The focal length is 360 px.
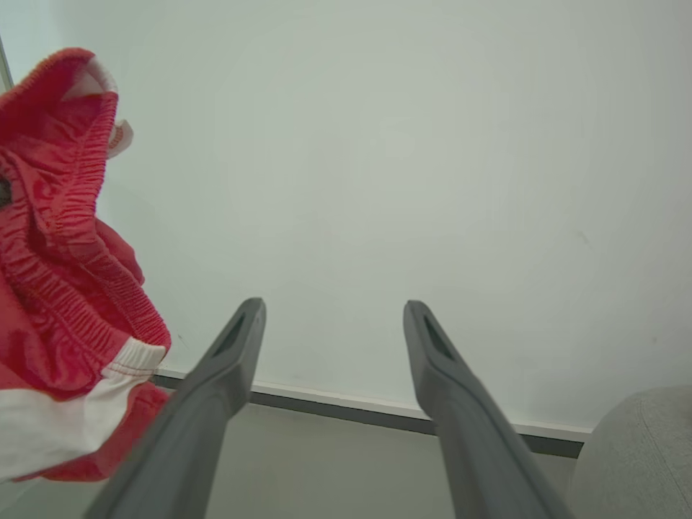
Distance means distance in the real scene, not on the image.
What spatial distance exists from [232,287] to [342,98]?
0.476 metres

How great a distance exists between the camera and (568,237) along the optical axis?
0.551 m

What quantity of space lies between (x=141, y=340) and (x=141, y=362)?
12 mm

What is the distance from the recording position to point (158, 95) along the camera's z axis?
726 mm

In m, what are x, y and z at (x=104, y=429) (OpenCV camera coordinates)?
(-0.116, 0.081, 0.156)

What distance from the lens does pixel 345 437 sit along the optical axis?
0.759 m

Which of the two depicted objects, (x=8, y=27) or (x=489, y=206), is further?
(x=8, y=27)

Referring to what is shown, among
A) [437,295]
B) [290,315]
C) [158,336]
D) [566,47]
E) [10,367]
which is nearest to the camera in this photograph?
[10,367]

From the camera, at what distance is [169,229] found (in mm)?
828

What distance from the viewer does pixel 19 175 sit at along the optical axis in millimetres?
155

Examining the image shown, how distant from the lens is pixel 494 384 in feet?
2.188

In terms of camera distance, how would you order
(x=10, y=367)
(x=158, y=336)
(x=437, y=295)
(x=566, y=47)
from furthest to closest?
(x=437, y=295)
(x=566, y=47)
(x=158, y=336)
(x=10, y=367)

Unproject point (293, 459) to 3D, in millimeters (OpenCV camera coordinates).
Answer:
(-116, 433, 719)

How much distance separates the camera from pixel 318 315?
2.483 feet

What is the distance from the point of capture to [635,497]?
11.37 inches

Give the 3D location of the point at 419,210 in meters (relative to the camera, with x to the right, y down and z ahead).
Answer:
(0.126, -0.084, 0.617)

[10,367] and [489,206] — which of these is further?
[489,206]

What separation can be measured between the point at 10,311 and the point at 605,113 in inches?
25.62

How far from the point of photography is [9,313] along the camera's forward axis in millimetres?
145

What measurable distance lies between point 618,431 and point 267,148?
26.70 inches

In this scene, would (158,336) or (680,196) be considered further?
(680,196)

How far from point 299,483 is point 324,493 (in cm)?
5.8

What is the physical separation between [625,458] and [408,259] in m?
0.414
